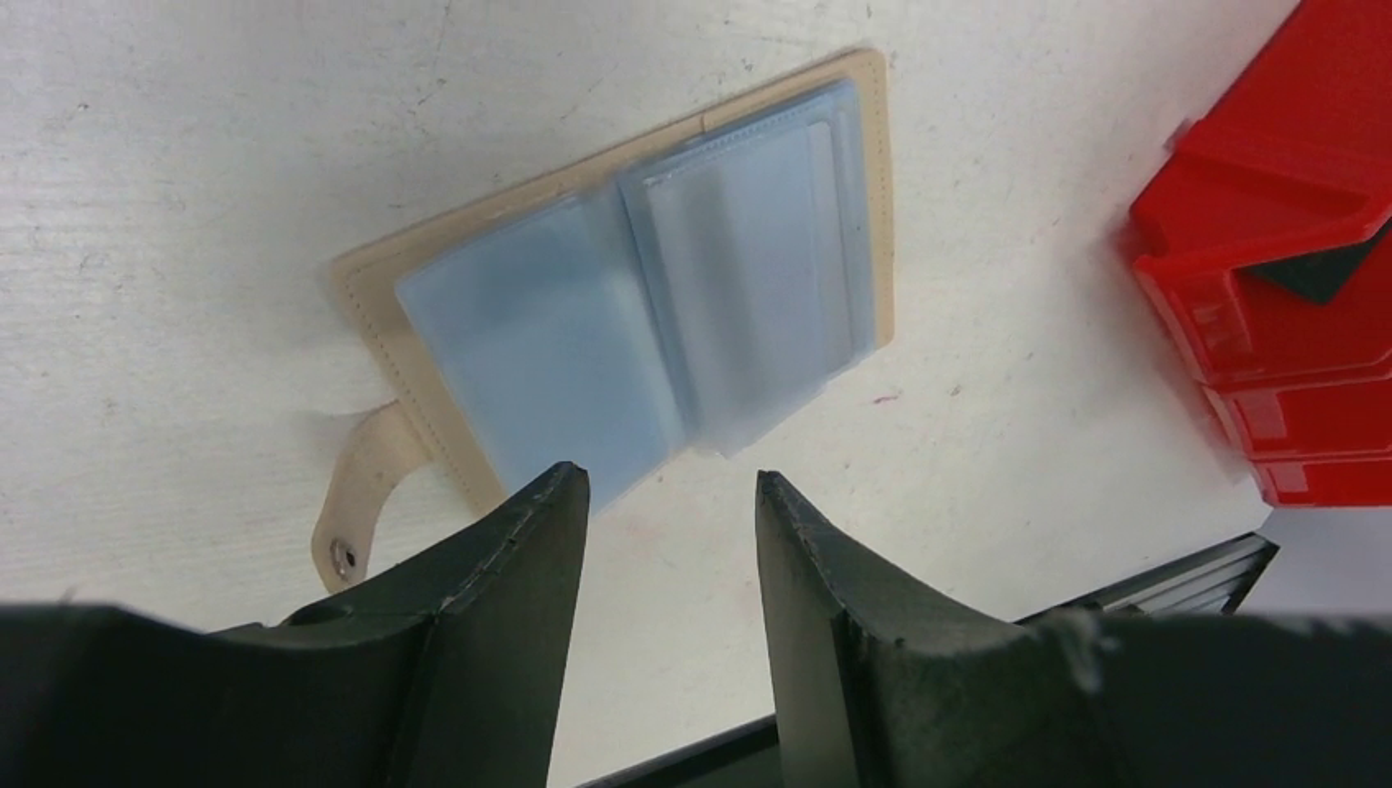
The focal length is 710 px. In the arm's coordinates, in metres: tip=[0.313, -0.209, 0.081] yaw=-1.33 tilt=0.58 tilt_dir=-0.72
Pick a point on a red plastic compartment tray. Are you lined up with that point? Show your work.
Red plastic compartment tray: pixel (1263, 209)
Where the gripper would land: (567, 356)
Error right in the picture ≈ 0.252 m
Error up in the picture ≈ 0.017 m
Picture right, in the arm's axes = (cos(yaw), sin(yaw)) = (cos(-1.33), sin(-1.33)) = (0.238, -0.971)
Picture up, in the arm's axes = (-sin(yaw), cos(yaw)) = (0.971, 0.238)
Move = error right · picture right + error up · picture up = 0.252 · (0.238, -0.971) + 0.017 · (0.971, 0.238) = (0.076, -0.241) m
Goal = tip + move = (0.313, -0.209) + (0.076, -0.241) = (0.389, -0.450) m
Distance to move = √(0.076² + (-0.241)²) = 0.253 m
Lined up (within 0.02 m)? 0.253 ≥ 0.02, so no
